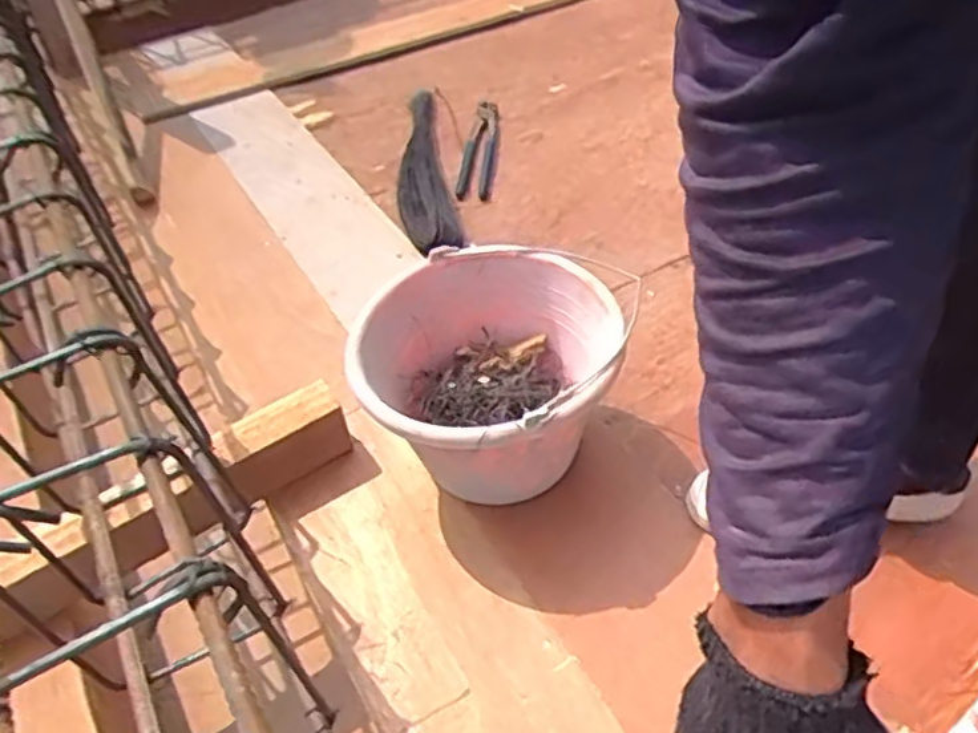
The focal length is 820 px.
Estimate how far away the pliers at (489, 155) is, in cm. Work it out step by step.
Opposite edges: (483, 100), (464, 200)
Real span across the line of sight ≈ 15.2 cm
Span in pixels = √((483 - 464)² + (200 - 100)²) = 102 px
Distance from the camera = focal length × real span / span in pixels = 820 × 15.2 / 102 = 122.2 cm
